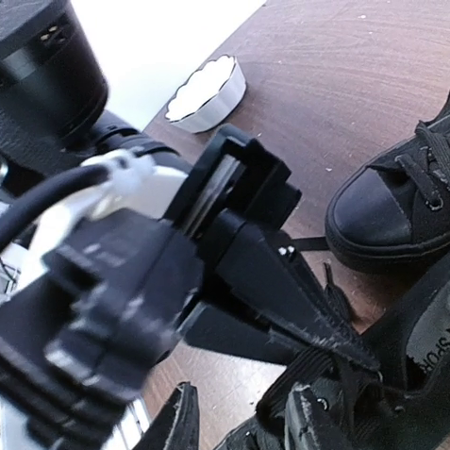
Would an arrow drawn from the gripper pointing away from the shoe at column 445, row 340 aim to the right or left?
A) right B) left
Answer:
B
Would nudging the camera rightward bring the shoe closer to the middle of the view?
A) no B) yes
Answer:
B
